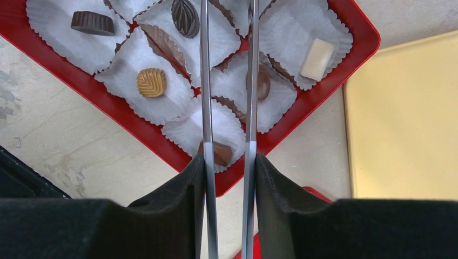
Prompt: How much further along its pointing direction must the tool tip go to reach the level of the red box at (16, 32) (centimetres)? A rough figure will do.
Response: 10 centimetres.

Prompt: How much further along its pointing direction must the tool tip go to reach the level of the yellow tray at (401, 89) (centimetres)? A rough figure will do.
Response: 11 centimetres.

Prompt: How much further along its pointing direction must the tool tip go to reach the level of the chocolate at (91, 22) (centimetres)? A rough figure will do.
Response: 13 centimetres.

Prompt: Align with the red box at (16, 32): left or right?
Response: Left.

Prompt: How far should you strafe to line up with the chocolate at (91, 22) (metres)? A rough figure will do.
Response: Left: 0.13 metres.

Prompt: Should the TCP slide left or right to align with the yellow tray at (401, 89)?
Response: Right.

